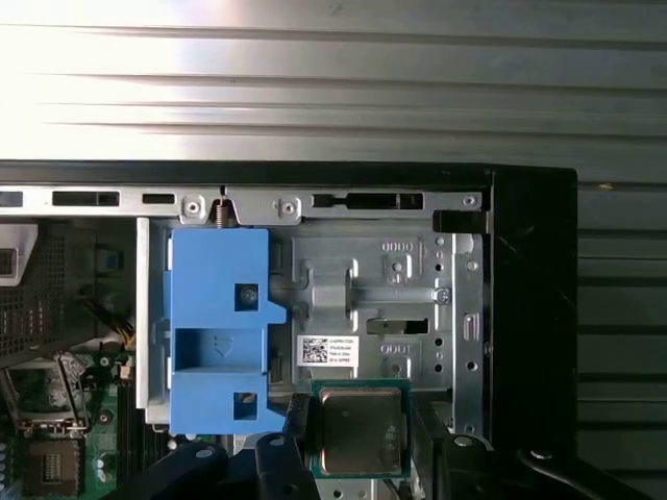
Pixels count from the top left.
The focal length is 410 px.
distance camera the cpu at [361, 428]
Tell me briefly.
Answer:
About 0.147m.
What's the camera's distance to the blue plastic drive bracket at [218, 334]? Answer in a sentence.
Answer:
I'd say 0.171m.
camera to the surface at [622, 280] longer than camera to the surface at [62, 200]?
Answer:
yes
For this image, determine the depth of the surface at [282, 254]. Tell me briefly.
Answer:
Somewhere near 0.174m.
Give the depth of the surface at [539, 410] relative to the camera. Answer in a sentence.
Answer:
The camera is 0.162m from the surface at [539, 410].
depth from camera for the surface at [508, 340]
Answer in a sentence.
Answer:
The surface at [508, 340] sits about 0.163m away.
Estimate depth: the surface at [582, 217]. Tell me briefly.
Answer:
Somewhere near 0.341m.
